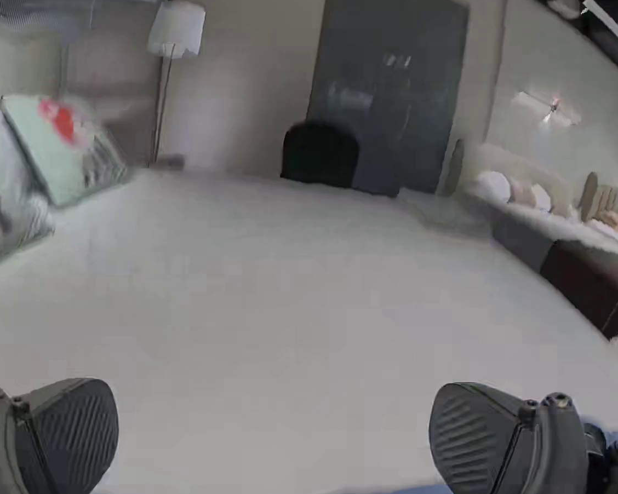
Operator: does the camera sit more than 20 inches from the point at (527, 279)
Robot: yes
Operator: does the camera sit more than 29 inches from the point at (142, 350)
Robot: no
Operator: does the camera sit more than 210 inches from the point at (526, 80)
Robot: no
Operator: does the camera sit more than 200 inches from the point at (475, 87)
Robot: no
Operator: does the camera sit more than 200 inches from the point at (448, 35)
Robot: no
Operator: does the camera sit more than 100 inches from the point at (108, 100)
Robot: no
